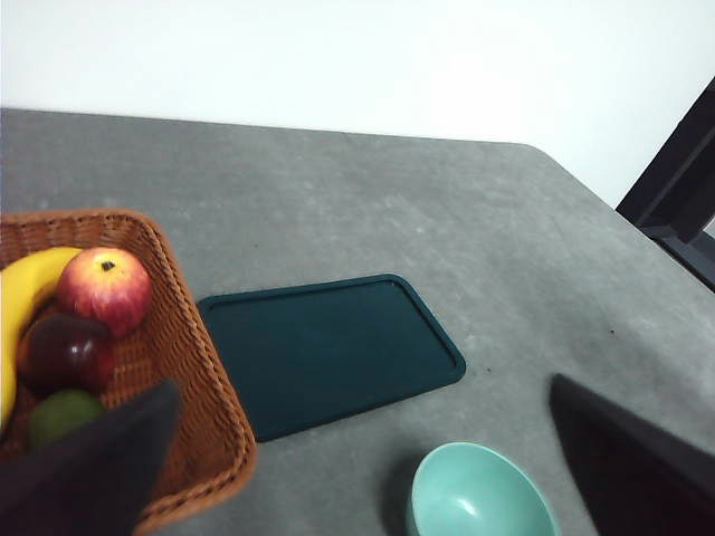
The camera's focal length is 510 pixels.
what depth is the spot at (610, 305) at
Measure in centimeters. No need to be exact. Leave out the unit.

79

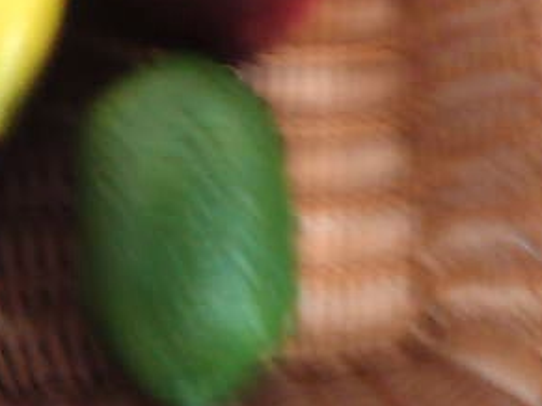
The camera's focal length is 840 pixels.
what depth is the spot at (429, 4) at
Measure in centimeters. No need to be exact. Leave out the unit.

26

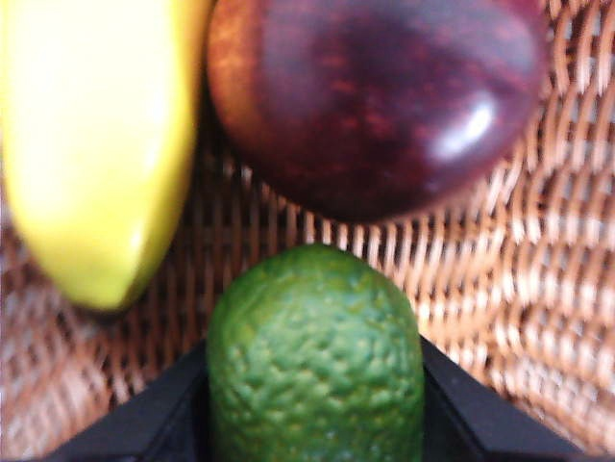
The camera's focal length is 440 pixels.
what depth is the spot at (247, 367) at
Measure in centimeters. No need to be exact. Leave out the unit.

8

